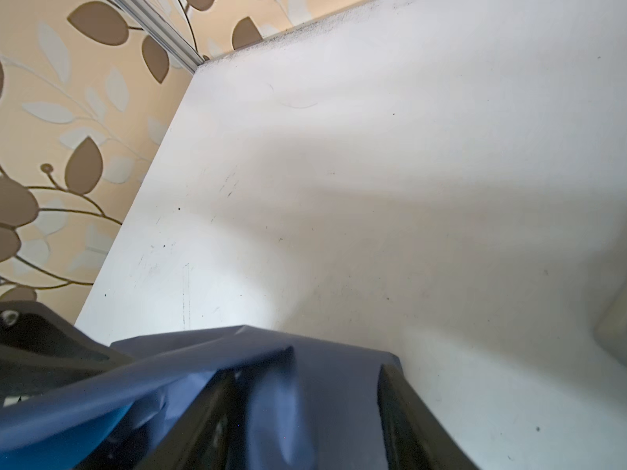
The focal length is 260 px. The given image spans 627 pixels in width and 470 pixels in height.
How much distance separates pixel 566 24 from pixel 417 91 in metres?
0.109

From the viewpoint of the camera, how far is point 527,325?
16.0 cm

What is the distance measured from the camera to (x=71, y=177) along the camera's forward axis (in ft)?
1.705

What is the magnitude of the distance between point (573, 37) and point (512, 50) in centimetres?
3.6

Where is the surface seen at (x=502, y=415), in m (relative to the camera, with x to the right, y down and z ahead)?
(0.107, 0.096, 0.154)

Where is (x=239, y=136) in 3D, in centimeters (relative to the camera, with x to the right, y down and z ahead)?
(-11.5, -14.4, 40.4)

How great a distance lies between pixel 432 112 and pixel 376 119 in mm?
54

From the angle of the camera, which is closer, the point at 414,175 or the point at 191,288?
the point at 414,175

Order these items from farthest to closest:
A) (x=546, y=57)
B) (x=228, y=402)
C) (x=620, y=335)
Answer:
(x=546, y=57) > (x=620, y=335) > (x=228, y=402)

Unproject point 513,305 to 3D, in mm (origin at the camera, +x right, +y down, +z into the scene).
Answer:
(123, 41, 166)

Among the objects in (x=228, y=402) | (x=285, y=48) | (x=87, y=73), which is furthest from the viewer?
(x=87, y=73)

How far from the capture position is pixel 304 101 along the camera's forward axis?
1.128ft

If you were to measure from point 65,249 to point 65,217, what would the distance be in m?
0.063

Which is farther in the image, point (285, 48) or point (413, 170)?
point (285, 48)

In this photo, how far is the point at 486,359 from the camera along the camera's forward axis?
16.5cm

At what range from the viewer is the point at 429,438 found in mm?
64

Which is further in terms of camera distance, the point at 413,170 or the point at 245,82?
the point at 245,82

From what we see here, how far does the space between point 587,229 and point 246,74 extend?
48.8 centimetres

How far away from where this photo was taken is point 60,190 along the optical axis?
0.512 metres

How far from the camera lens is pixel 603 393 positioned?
13.7 cm

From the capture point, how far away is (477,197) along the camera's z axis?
0.196 m

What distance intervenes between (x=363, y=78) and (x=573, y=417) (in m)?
0.312

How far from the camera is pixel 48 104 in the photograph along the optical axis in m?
0.475
